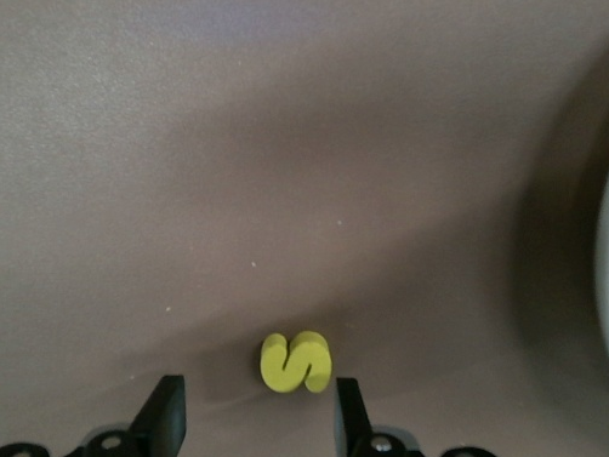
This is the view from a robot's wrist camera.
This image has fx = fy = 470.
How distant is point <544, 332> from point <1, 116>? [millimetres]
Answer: About 199 millimetres, straight-line.
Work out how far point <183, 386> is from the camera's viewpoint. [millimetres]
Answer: About 164 millimetres.
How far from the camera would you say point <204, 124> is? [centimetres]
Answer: 15 centimetres, roughly.
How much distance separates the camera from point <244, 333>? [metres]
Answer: Approximately 0.17 metres.
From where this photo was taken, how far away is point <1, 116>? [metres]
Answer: About 0.14 metres.
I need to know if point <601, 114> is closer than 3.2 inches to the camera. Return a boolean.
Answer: false
